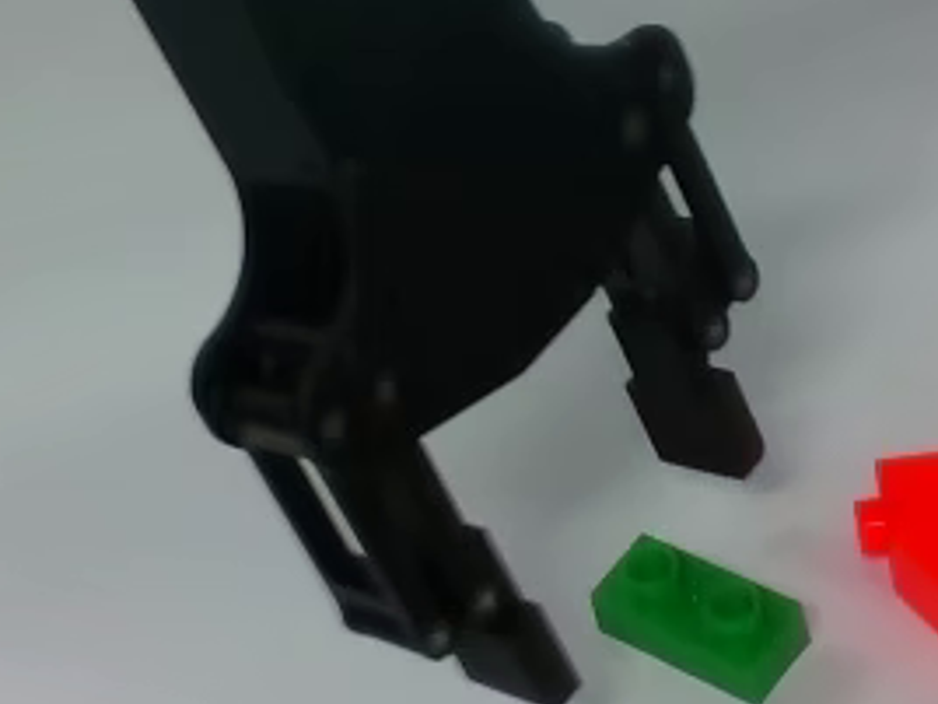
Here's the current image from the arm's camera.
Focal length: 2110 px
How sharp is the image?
Somewhat soft and blurry
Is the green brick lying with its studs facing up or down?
Studs facing up
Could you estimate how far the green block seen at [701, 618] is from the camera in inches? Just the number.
13.2
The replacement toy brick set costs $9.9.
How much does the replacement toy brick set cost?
The replacement toy brick set costs $9.9.
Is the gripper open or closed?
Open
